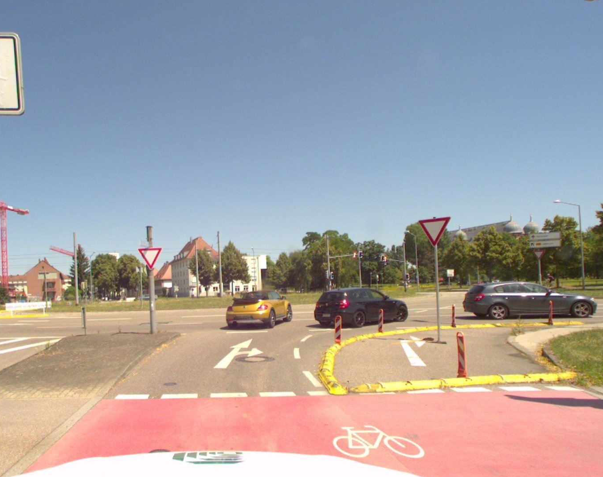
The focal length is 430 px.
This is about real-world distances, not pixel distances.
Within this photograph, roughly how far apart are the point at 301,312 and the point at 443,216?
12095 mm

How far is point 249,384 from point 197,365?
6.27ft

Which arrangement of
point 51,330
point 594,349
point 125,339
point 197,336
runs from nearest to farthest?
point 594,349, point 125,339, point 197,336, point 51,330

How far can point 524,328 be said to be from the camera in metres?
14.5

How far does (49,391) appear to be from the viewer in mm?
5707

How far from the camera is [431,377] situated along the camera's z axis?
696 centimetres

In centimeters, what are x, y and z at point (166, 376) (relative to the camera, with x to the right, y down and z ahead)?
(-234, 236, 698)

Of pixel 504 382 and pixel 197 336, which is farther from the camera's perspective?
pixel 197 336

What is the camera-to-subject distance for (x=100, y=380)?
20.6 ft

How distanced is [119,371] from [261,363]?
2814mm

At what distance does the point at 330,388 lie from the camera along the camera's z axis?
20.8 feet

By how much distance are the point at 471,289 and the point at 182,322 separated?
39.7 ft

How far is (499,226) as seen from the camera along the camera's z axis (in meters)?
72.9

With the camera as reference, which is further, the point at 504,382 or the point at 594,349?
the point at 594,349

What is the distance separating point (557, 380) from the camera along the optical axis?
293 inches

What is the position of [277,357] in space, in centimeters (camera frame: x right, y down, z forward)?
(-57, 255, 926)

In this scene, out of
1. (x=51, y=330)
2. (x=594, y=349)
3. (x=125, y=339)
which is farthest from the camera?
(x=51, y=330)

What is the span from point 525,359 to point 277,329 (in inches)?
325

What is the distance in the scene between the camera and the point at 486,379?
7.25 meters

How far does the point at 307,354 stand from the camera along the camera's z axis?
9.71 meters

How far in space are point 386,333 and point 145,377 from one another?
8.53m

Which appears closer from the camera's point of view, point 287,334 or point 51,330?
point 287,334

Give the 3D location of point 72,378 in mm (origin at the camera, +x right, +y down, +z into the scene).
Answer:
(-3889, 2326, 6478)
